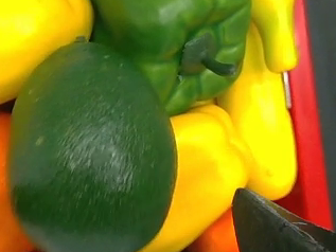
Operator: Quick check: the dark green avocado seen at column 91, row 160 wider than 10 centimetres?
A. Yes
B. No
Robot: B. No
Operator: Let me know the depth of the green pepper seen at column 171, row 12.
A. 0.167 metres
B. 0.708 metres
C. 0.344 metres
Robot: A. 0.167 metres
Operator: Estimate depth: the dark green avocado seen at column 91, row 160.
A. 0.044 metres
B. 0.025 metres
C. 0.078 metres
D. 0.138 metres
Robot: D. 0.138 metres
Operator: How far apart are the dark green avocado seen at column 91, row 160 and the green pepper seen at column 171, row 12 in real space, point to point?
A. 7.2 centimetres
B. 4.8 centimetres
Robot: A. 7.2 centimetres
